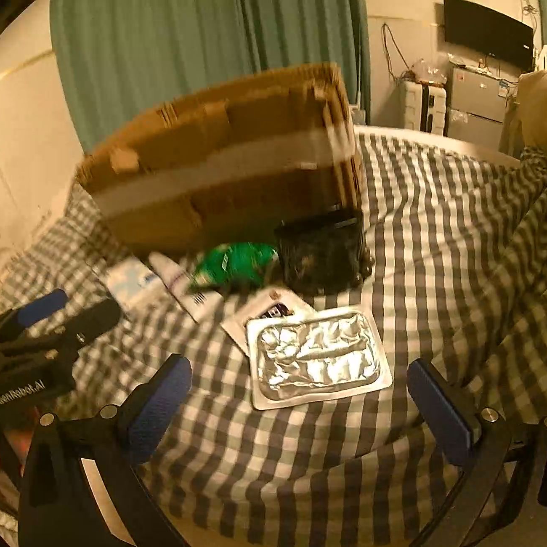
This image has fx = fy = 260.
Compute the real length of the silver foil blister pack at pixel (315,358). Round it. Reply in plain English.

The longest visible dimension of the silver foil blister pack at pixel (315,358) is 9 centimeters.

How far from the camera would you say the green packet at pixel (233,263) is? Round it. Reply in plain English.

The range from the camera to the green packet at pixel (233,263) is 21 centimeters.

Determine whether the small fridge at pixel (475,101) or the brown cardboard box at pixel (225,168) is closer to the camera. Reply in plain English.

Between the small fridge at pixel (475,101) and the brown cardboard box at pixel (225,168), the lens is nearest to the brown cardboard box.

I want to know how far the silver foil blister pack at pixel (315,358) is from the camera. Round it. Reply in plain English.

Measured from the camera, the silver foil blister pack at pixel (315,358) is 17 centimeters away.

